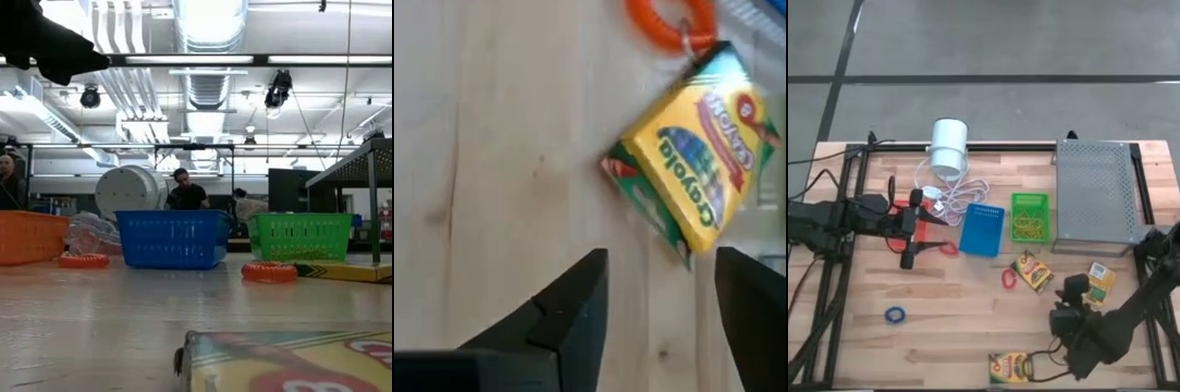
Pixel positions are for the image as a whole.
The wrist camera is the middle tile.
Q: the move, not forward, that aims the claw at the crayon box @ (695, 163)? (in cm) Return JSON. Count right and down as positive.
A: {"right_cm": 2.0, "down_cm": -0.5}
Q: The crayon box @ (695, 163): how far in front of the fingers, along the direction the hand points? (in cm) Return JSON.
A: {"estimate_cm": 9.5}
